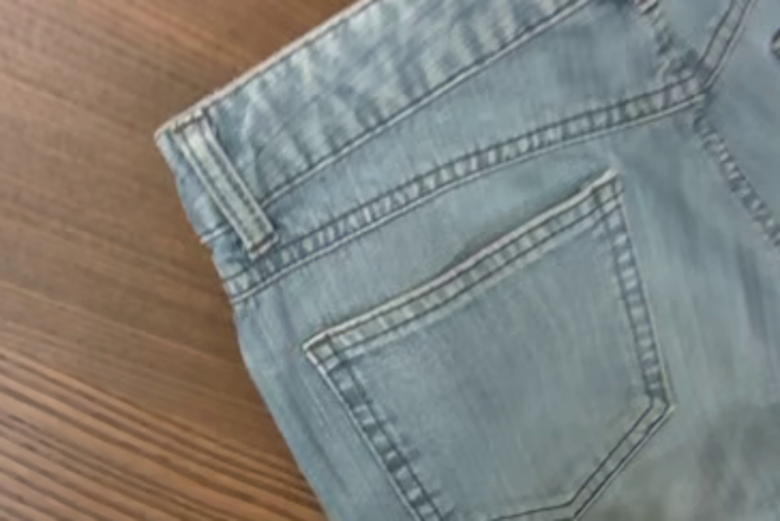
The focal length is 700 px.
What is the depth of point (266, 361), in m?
0.270
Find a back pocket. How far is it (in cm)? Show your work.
Location: (496, 376)
Endpoints: (379, 462), (647, 313)
Span in the image = √((647 - 379)² + (462 - 313)²) = 307 px
True span ≈ 12.6 cm
Distance from the camera = focal length × true span / span in the image = 700 × 12.6 / 307 = 28.7 cm
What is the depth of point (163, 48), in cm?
23.8
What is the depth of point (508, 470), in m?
0.296
